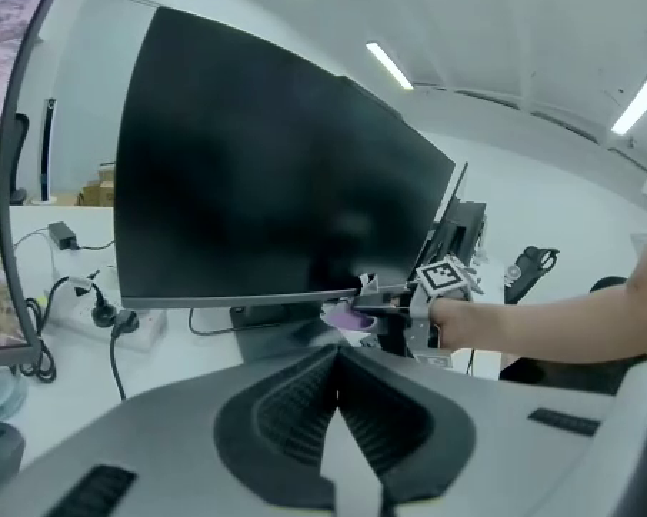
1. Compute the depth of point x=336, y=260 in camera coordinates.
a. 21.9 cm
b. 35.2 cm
b
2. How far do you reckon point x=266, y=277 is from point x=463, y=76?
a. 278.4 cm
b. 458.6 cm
b
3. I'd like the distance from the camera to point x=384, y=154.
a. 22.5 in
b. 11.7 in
b
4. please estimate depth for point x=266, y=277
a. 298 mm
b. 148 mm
a
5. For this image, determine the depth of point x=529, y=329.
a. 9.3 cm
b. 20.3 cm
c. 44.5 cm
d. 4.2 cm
b
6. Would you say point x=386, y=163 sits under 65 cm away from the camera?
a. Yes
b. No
a
